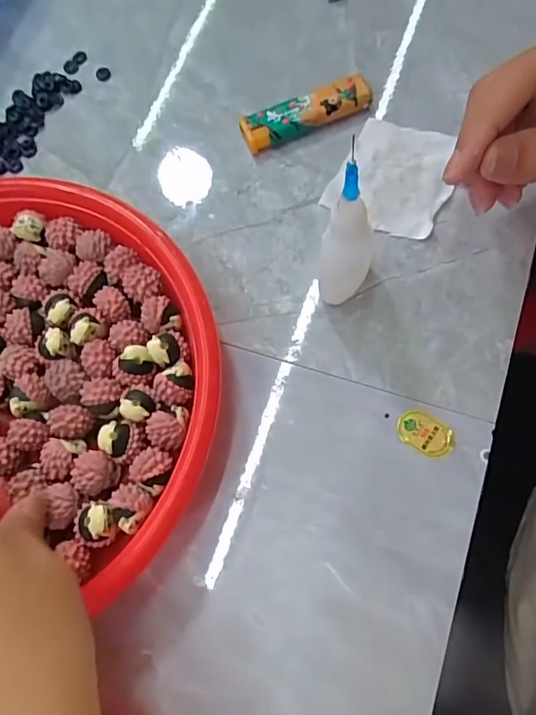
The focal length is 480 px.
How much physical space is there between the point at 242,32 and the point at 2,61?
0.16 metres

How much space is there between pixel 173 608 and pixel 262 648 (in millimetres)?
43

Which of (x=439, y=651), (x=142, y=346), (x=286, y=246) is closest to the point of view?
(x=439, y=651)

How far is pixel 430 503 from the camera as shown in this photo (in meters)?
0.22

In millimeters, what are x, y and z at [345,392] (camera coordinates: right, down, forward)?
(39, 18, 238)

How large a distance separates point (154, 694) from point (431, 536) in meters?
0.14

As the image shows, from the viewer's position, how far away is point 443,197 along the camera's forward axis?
26.4 centimetres

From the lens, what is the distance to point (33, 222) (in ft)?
0.88

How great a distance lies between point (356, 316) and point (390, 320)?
0.69 inches

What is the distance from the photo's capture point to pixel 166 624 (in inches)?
8.29

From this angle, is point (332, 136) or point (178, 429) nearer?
point (178, 429)

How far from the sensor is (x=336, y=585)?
210 mm

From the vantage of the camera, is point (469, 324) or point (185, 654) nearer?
point (185, 654)

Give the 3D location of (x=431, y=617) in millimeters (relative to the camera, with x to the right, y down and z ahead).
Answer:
(71, 112, 201)

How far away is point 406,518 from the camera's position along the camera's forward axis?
21.6cm

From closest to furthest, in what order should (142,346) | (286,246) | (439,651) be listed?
1. (439,651)
2. (142,346)
3. (286,246)

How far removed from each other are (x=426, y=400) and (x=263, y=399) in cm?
8.1

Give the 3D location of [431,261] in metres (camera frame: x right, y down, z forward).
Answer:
(0.088, -0.051, 0.256)

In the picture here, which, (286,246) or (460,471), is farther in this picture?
(286,246)

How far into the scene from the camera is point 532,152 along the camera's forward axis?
0.19 m

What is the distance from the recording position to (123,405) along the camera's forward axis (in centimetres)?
22.7

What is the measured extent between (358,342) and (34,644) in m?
0.18

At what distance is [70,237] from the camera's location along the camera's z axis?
0.27m
